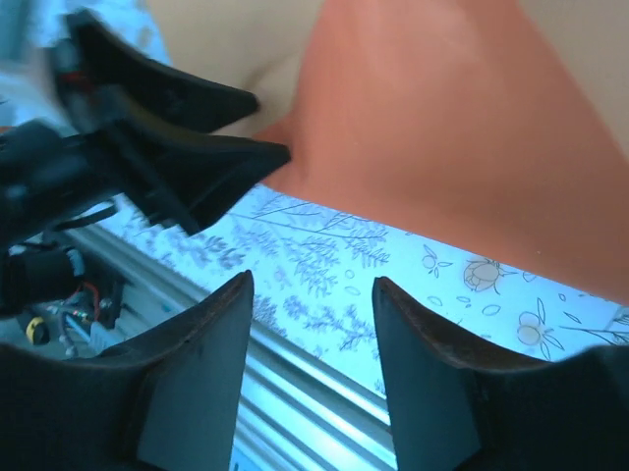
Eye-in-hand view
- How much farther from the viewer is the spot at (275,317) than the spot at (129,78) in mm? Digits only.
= 66
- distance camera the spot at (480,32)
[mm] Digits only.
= 200
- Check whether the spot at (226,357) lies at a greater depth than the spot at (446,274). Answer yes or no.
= no
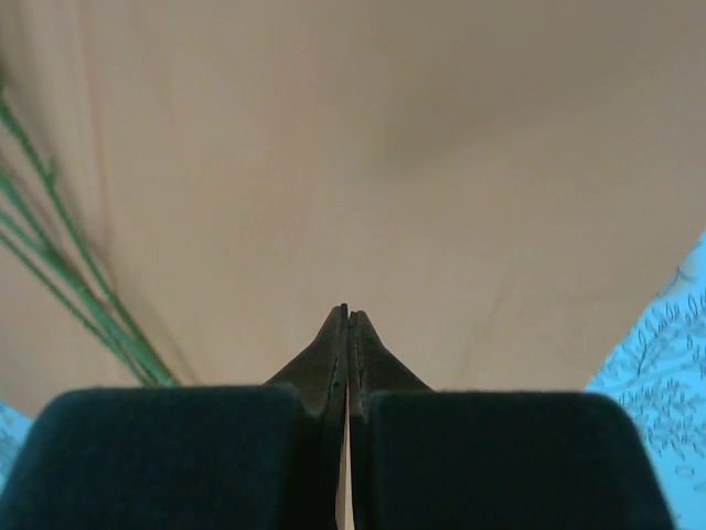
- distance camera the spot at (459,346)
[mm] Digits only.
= 203
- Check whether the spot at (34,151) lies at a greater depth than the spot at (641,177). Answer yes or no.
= yes
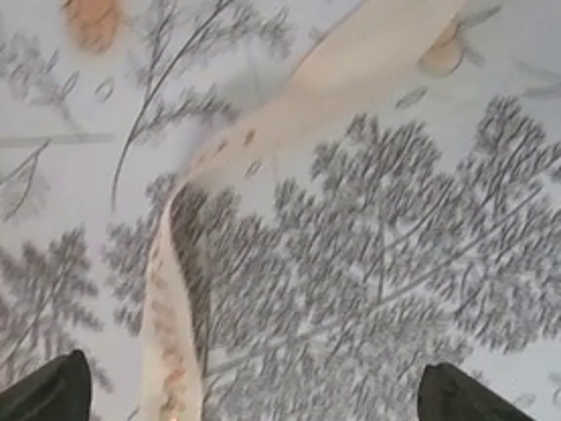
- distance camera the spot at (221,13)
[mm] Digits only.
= 203
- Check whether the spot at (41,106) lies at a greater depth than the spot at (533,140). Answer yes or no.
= yes
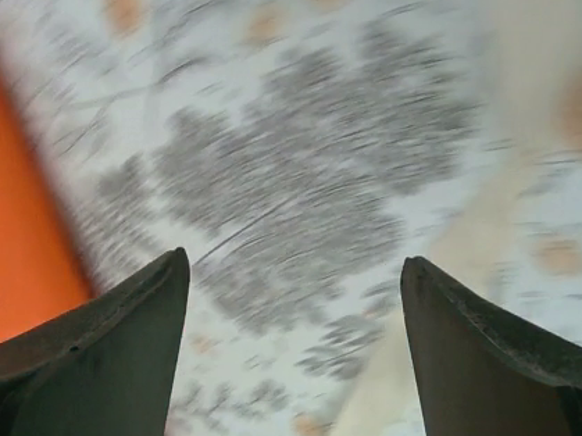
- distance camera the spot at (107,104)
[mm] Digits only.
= 249
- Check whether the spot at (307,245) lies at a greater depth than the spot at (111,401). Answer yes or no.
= yes
